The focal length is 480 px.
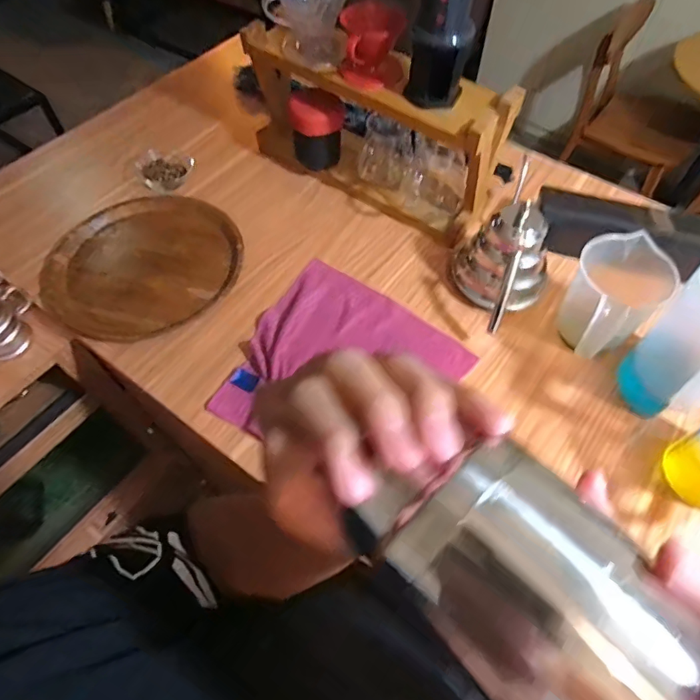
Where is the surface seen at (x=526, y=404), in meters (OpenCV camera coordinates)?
(0.239, 0.073, 0.636)

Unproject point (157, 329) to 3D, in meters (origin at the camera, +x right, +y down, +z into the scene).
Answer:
(-0.287, -0.031, 0.718)

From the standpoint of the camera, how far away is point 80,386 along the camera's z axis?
33.86 inches

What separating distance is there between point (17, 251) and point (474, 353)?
768 mm

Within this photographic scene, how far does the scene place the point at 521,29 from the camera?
6.808 ft

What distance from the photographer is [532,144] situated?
7.889 ft

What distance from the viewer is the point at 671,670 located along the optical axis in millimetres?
143

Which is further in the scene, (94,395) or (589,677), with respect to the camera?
(94,395)

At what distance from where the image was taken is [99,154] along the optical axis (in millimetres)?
937

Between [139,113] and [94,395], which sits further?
[139,113]

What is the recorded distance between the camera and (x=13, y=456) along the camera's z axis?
0.801 metres

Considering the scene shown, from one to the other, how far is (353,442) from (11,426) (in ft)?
2.866

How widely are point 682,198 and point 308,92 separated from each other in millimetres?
1947

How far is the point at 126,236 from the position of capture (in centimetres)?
80.9

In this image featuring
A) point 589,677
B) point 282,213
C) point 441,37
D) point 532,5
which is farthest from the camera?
point 532,5

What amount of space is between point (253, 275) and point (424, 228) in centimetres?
29.5

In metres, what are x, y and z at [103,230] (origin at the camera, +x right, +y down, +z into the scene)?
(-0.414, -0.201, 0.808)

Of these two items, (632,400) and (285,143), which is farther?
(285,143)

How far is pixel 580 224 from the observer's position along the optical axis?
73.7cm

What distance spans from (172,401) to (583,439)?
551 millimetres

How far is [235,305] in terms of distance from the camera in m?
0.729

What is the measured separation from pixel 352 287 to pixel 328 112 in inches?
11.89

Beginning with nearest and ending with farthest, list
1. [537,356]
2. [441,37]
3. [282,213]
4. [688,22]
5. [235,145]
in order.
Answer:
[441,37] < [537,356] < [282,213] < [235,145] < [688,22]
